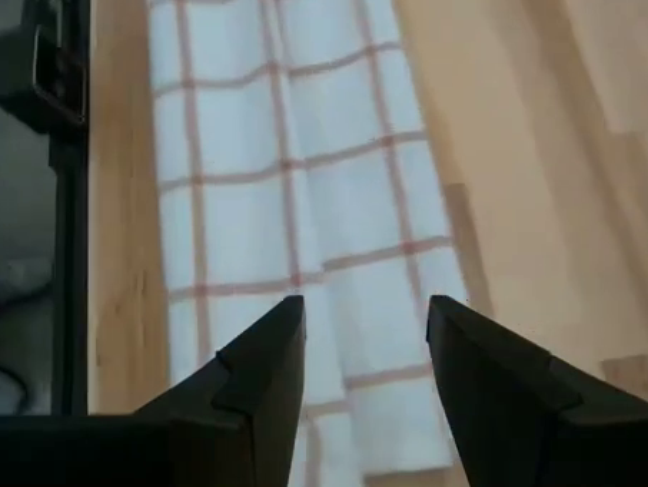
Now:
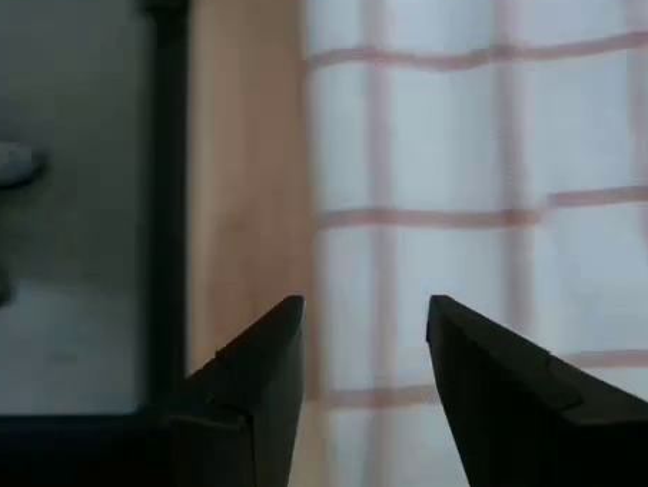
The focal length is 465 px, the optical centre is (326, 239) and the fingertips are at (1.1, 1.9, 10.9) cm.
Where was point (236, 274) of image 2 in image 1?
[118, 348]
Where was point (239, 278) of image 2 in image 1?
[120, 351]
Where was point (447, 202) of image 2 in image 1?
[250, 275]
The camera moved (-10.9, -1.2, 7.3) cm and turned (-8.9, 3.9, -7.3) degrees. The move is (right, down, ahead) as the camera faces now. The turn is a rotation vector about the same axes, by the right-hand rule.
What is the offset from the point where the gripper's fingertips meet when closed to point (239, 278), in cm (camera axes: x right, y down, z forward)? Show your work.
In image 1: (120, 351)
Lens distortion: small
Without the rotation = (120, 351) rotated by (8.9, -3.9, 7.3) degrees = (77, 250)
Shift in x = 77 - 239 = -162 px
Pixels from centre = 77 - 326 = -249 px
Depth = (focal length · move right - pixels from centre · move ahead) / shift = (465 · (-10.9) - (-249) · 7.3) / (-162) = (-5068.5 - (-1817.7)) / (-162) = -3250.8 / (-162) = 20.1 cm
Right of the camera = (x - centre x) · depth / focal length = (239 - 326) · 20.1 / 465 = -3.8 cm
Down from the camera = (y - centre y) · depth / focal length = (278 - 239) · 20.1 / 465 = 1.7 cm
From the fingertips = (right, down, depth) - fingertips = (-3.8, 1.7, 20.1) - (1.1, 1.9, 10.9) = (-4.9, -0.2, 9.2) cm
Would the fingertips close on that exact spot? no
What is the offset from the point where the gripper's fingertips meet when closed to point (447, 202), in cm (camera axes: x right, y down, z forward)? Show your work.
In image 1: (250, 275)
Lens distortion: small
Without the rotation = (250, 275) rotated by (8.9, -3.9, 7.3) degrees = (218, 191)
Shift in x = 218 - 447 = -229 px
Pixels from centre = 218 - 326 = -108 px
Depth = (focal length · move right - pixels from centre · move ahead) / shift = (465 · (-10.9) - (-108) · 7.3) / (-229) = (-5068.5 - (-788.4)) / (-229) = -4280.1 / (-229) = 18.7 cm
Right of the camera = (x - centre x) · depth / focal length = (447 - 326) · 18.7 / 465 = 4.9 cm
Down from the camera = (y - centre y) · depth / focal length = (202 - 239) · 18.7 / 465 = -1.5 cm
From the fingertips = (right, down, depth) - fingertips = (4.9, -1.5, 18.7) - (1.1, 1.9, 10.9) = (3.8, -3.4, 7.8) cm
Would the fingertips close on that exact spot? no
